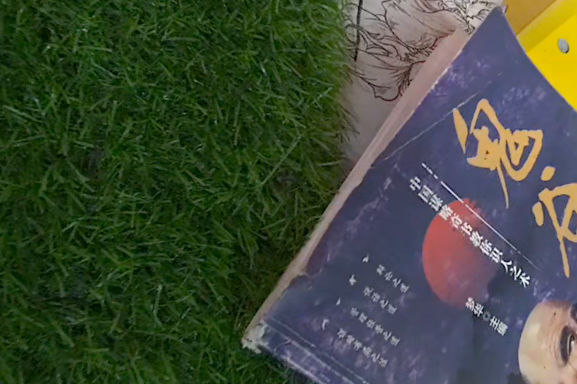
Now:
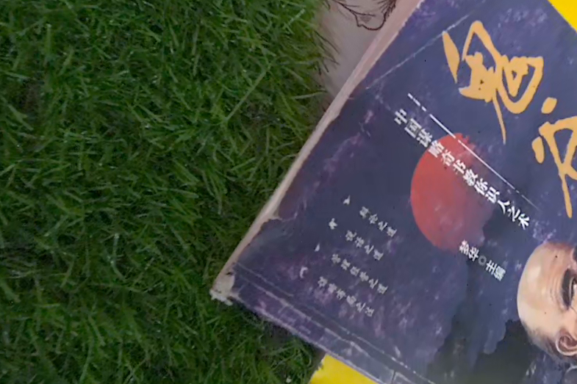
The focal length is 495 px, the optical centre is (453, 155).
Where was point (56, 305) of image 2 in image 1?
[103, 350]
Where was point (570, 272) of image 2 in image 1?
[567, 328]
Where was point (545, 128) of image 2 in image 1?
[544, 194]
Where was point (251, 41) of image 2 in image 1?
[284, 114]
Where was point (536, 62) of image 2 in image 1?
[536, 135]
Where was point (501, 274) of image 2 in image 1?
[504, 329]
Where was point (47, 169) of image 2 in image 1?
[103, 227]
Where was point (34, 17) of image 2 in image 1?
[100, 93]
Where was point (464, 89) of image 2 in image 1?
[471, 159]
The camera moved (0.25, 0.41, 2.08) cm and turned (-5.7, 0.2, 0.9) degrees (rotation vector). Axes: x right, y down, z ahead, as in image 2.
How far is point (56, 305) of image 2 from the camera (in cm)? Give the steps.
In image 1: (103, 350)
Lens distortion: small, but non-square pixels can throw off triangulation
Depth by eye ≈ 14.2 cm
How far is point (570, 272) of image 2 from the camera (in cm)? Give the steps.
In image 1: (567, 328)
Lens distortion: small, but non-square pixels can throw off triangulation
Depth by eye ≈ 20.0 cm
